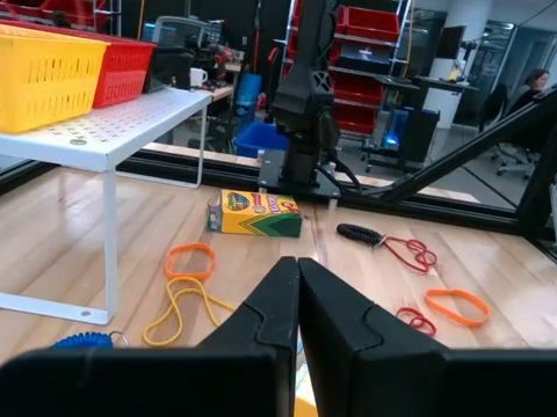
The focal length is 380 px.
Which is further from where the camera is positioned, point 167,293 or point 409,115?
point 409,115

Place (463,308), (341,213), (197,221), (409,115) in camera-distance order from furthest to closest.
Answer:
(409,115)
(341,213)
(197,221)
(463,308)

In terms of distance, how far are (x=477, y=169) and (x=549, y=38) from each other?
1459 millimetres

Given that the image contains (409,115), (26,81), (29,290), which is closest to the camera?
(26,81)

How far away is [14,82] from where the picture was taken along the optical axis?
21.1 cm

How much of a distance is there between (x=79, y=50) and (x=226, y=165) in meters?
0.358

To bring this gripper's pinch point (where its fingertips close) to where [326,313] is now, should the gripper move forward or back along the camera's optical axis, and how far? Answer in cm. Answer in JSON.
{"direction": "back", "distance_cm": 3.7}

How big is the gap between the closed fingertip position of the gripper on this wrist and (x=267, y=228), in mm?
340

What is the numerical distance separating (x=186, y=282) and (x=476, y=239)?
427mm

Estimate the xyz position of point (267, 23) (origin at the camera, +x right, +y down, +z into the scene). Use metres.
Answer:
(-0.105, -1.703, 3.465)

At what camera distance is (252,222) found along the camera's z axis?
44.4cm

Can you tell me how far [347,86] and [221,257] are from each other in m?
3.535

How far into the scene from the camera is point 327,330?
2.86 inches

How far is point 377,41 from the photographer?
3.617 m

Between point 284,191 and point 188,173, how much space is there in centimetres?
14.8

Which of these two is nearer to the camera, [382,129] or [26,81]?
[26,81]

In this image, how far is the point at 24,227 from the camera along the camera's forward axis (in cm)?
38.1

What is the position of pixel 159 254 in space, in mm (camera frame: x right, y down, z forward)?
(-121, 47, 378)

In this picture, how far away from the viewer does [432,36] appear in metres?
3.849

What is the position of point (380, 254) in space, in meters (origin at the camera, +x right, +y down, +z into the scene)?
(0.122, 0.056, 0.459)

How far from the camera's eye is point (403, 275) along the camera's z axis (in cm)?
42.1

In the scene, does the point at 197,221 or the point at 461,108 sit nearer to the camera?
the point at 197,221

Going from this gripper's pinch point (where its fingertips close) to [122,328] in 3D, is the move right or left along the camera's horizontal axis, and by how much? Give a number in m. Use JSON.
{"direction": "left", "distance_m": 0.124}

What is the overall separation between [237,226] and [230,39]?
3470mm

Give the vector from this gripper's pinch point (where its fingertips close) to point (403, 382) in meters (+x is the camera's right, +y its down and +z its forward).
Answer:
(0.008, 0.000, -0.067)

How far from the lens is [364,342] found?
6.1 cm

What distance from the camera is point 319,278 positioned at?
89 mm
